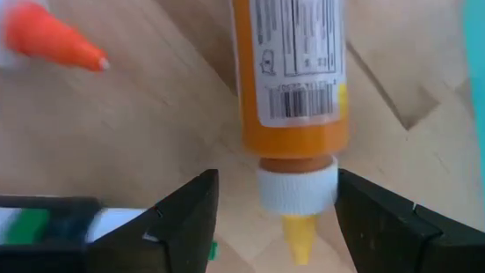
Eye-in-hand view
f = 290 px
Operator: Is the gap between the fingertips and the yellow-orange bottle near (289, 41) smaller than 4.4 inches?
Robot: yes
